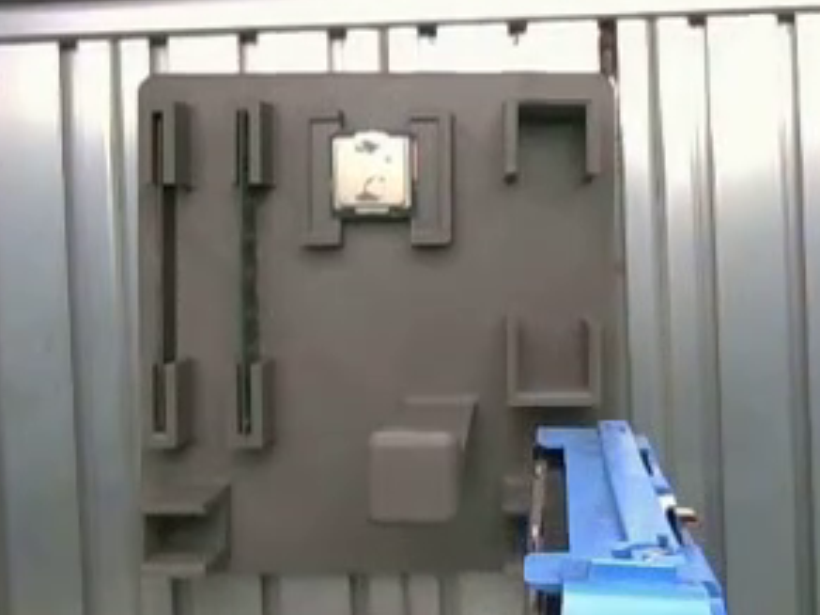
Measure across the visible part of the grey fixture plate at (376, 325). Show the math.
Physical size ≈ 21.6 cm
Edge pixels: (379, 74), (379, 571)
Size in the image = 571 - 74 = 497 px
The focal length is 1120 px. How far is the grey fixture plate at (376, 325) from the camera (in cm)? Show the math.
Distance from the camera = focal length · physical size / size in the image = 1120 · 21.6 / 497 = 48.7 cm
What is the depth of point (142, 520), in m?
0.448
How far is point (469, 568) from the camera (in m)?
0.490
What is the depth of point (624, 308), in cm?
49.7
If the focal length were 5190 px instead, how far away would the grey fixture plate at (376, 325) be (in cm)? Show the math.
Distance from the camera = focal length · physical size / size in the image = 5190 · 21.6 / 497 = 225.6 cm
